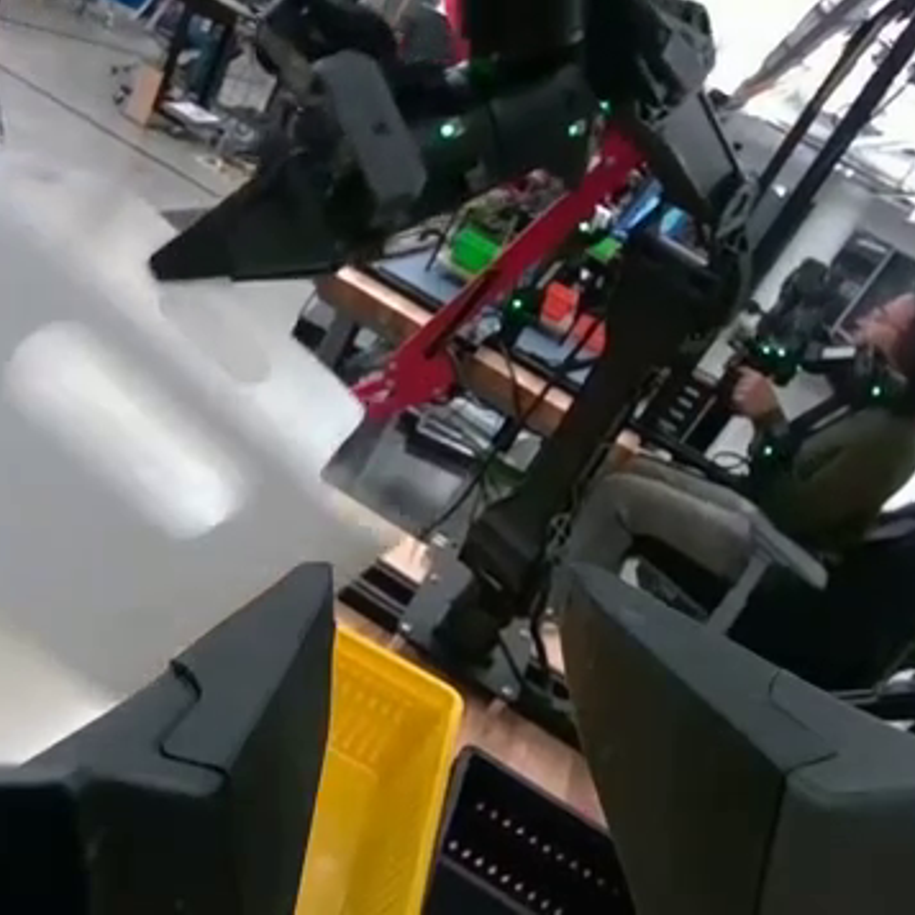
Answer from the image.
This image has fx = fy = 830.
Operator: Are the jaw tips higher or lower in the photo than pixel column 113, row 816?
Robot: Higher
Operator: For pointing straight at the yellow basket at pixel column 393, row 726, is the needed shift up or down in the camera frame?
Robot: Down
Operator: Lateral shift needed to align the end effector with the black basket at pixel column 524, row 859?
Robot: Right: 54 mm
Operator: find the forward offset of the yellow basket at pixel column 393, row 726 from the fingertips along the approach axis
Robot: 236 mm
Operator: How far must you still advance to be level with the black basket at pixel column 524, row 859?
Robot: 200 mm
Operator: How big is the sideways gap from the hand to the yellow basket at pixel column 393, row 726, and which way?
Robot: Left: 7 mm
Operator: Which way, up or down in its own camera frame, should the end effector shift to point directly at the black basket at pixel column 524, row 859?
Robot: Down
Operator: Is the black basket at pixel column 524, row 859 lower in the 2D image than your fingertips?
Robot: Yes
